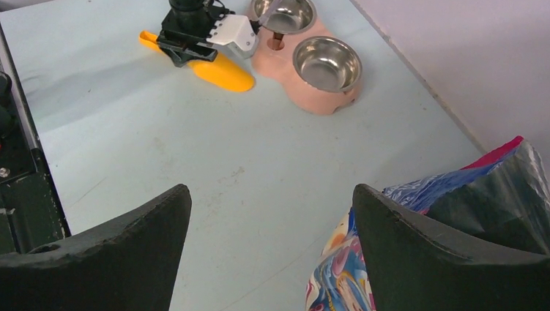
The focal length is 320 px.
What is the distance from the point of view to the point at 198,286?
448 mm

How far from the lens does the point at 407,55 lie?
2.295ft

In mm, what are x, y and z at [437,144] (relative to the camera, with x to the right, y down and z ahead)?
(315, -21, 612)

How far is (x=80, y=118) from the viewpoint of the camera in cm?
52.7

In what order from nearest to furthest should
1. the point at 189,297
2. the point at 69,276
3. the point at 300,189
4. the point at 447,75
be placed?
the point at 69,276
the point at 189,297
the point at 300,189
the point at 447,75

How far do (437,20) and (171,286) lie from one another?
0.68m

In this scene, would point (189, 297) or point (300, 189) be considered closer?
point (189, 297)

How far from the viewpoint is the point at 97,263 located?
7.2 centimetres

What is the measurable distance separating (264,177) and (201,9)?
0.920 ft

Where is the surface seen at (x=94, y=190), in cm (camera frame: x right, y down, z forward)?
(-27.9, 5.4, 48.1)

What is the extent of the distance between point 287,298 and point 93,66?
0.53 metres

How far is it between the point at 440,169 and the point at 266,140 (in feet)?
1.08

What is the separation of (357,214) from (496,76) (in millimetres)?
575

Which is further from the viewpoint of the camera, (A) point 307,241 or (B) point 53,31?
(B) point 53,31

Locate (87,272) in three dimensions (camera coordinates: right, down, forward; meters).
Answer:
(-0.041, 0.026, 0.068)

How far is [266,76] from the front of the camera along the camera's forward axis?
62.0cm

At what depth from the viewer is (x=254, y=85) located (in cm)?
60.7

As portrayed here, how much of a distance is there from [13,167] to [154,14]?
38.6 centimetres

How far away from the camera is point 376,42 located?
70.5 cm

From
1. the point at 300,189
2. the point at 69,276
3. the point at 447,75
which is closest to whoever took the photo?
the point at 69,276

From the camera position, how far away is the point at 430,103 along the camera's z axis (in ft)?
2.14

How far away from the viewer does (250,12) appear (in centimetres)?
62.5

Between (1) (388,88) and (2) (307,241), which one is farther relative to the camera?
(1) (388,88)
